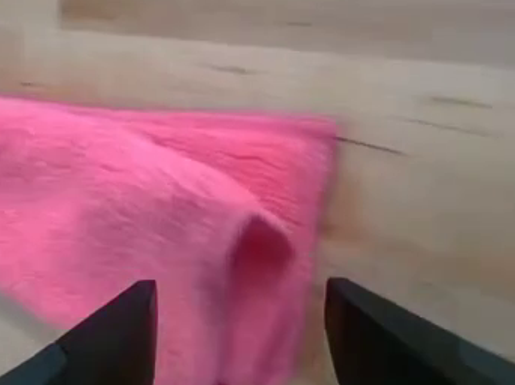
Looking at the image, does the pink towel at column 79, row 200 sit to the right of the end effector?

no

In the direction the gripper is pointing, how far off is the pink towel at column 79, row 200 (cm)? Answer in a sentence.

Along where the gripper points, the separation between its tips and the pink towel at column 79, row 200 is 5.7 cm.

